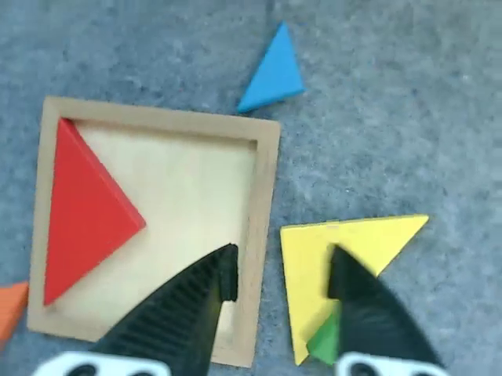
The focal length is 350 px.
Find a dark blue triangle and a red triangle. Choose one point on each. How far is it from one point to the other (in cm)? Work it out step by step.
Dark blue triangle: pixel (276, 81), depth: about 16.6 cm
Red triangle: pixel (95, 218), depth: about 17.7 cm
Gap in the image plane: about 11.1 cm
Depth gap = 17.7 - 16.6 = 1.1 cm
Straight-line distance = sqrt(gap in the image plane^2 + depth gap^2) = sqrt(11.1^2 + 1.1^2) = 11.2 cm
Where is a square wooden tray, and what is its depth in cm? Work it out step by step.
Pixel: (196, 171)
Opposite edges: (35, 217), (265, 244)
Size in the image = sqrt((265 - 35)^2 + (244 - 217)^2) = 232 px
Real size: about 11.9 cm
Distance = focal length * real size / size in the image = 350 * 11.9 / 232 = 18.0 cm
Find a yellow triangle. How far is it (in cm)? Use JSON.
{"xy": [375, 240], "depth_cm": 16.4}
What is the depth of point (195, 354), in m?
0.08
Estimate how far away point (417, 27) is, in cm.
16.9
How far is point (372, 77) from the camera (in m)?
0.17
